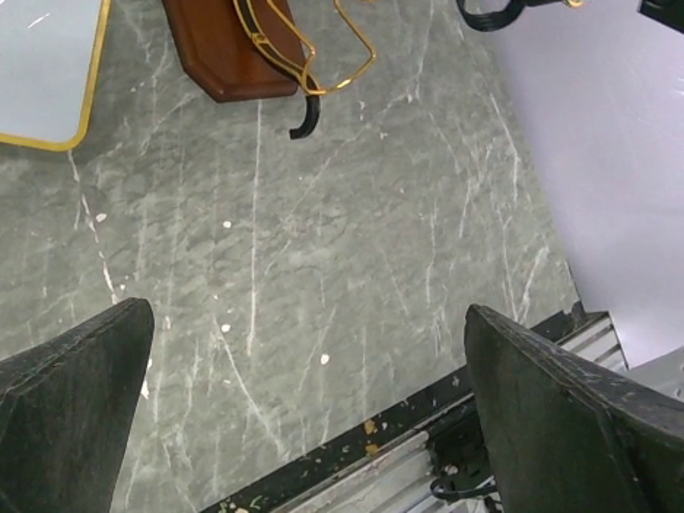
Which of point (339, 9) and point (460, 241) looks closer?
point (339, 9)

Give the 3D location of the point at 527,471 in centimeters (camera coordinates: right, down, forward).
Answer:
(3.4, 4.0, 10.8)

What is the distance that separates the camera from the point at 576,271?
2.807 feet

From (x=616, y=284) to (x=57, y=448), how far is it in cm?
84.1

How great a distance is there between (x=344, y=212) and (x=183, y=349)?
0.224 meters

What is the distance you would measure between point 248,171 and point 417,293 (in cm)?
23.3

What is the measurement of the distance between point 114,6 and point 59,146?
158mm

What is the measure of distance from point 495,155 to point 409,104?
15.1cm

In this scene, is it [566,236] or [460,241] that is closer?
[460,241]

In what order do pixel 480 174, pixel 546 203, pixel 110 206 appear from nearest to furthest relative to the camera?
pixel 110 206, pixel 480 174, pixel 546 203

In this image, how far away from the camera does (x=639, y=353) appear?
816mm

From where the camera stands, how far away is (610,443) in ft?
0.266

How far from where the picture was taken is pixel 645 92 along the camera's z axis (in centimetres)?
71.6

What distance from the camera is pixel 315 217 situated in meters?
0.580

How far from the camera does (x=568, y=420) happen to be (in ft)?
0.307

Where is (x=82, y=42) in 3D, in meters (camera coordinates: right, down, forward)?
(-0.192, -0.158, 0.408)

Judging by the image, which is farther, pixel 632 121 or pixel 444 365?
pixel 632 121

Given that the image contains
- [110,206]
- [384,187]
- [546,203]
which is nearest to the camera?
[110,206]

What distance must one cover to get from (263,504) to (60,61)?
403mm

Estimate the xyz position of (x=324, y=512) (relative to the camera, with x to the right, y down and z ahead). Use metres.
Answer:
(-0.016, 0.235, 0.527)

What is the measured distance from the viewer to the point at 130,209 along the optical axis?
0.472 metres

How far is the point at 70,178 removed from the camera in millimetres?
449

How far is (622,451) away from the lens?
0.078 metres
